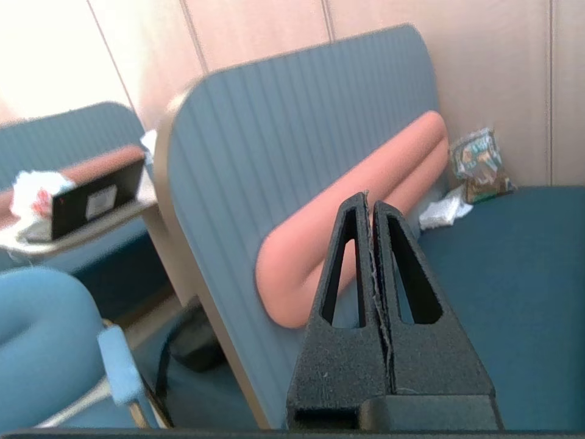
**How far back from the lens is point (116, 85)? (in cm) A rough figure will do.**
219 cm or so.

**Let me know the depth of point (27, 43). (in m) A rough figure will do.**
Maybe 2.41 m.

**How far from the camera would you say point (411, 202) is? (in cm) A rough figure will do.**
111 cm from the camera.

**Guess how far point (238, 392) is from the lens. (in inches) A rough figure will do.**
About 34 in.

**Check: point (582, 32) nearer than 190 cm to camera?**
Yes

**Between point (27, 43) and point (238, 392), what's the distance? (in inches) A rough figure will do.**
Roughly 98 in.

